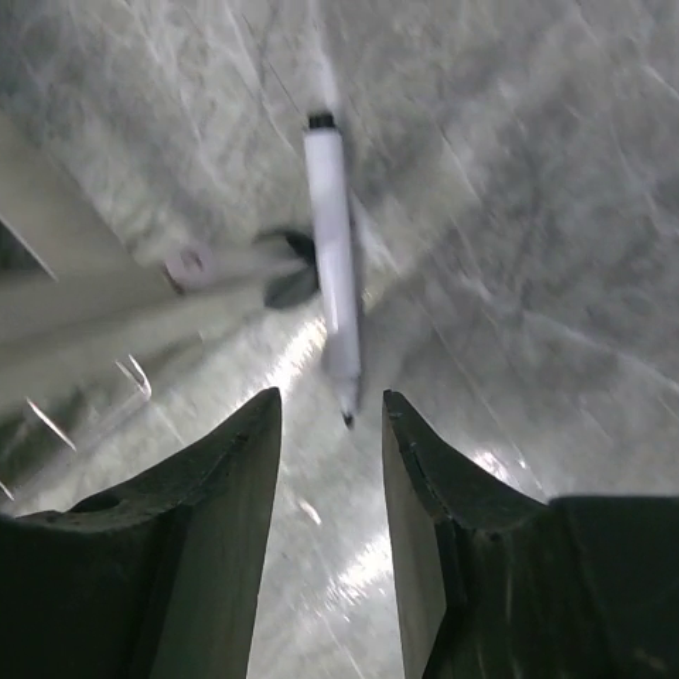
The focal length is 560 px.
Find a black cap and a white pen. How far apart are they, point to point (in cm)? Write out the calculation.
Black cap: pixel (320, 120), depth ~ 14.6 cm
White pen: pixel (324, 147), depth ~ 14.3 cm
Offset across the image ~ 0.8 cm
Depth offset = 14.6 - 14.3 = 0.3 cm
Straight-line distance = sqrt(offset across the image**2 + depth offset**2) = sqrt(0.8**2 + 0.3**2) = 0.9 cm
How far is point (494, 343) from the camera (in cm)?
15.3
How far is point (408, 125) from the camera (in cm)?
14.5
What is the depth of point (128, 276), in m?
0.089
